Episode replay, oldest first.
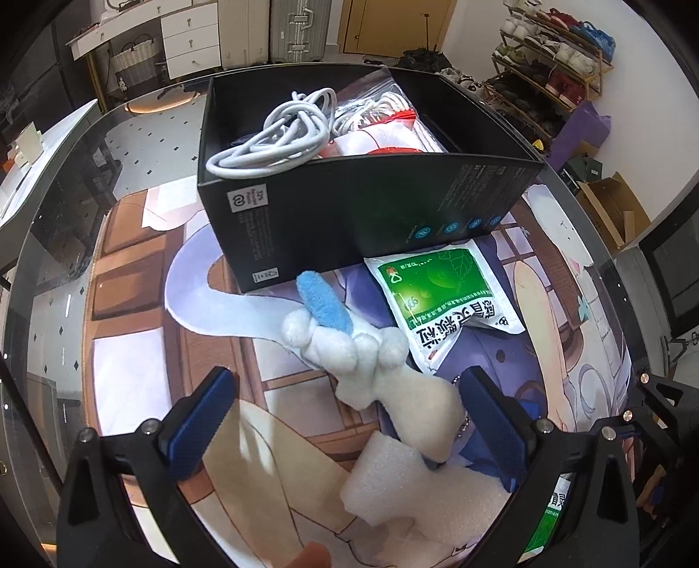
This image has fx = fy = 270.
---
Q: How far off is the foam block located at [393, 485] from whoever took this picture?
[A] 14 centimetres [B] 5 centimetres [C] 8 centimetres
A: C
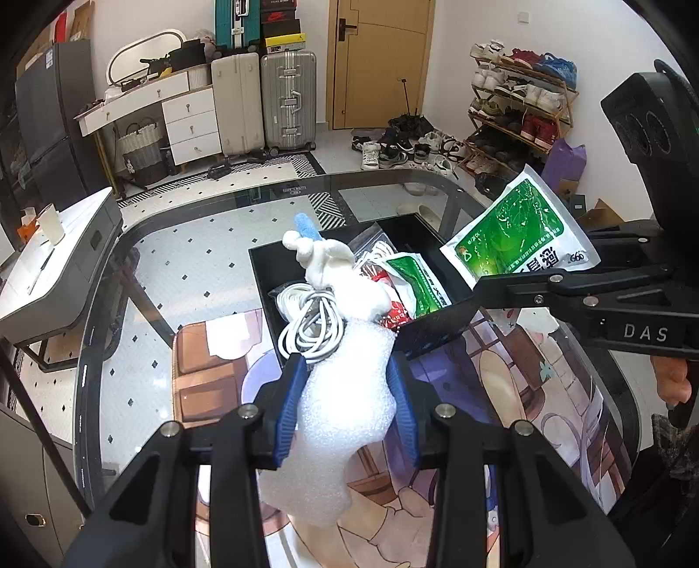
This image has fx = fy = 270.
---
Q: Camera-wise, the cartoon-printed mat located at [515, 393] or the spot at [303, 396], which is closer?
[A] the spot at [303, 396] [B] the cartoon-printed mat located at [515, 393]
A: A
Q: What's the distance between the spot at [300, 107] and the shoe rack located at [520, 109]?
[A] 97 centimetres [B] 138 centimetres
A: B
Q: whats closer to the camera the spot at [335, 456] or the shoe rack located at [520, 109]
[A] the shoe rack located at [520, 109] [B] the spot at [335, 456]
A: B
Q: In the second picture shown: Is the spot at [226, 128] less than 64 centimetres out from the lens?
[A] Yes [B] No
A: B
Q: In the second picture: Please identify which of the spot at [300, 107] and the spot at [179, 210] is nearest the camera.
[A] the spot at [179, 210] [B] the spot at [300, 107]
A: A
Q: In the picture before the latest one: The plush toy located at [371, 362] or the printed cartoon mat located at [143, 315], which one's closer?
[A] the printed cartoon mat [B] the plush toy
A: B
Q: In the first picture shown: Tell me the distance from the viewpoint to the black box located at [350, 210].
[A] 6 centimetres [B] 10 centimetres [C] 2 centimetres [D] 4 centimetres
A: B
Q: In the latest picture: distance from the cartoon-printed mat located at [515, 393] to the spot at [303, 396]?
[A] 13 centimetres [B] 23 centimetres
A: B
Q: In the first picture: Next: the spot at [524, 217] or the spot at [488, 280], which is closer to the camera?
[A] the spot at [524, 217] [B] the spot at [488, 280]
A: B
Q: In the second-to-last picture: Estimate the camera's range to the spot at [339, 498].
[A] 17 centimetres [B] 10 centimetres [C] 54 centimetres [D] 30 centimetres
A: B
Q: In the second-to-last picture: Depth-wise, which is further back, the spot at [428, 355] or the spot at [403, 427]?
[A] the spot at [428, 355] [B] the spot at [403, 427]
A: A
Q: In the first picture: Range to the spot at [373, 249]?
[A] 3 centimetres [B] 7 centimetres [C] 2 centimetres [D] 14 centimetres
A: D
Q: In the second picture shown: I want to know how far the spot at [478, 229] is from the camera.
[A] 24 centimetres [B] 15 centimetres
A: B
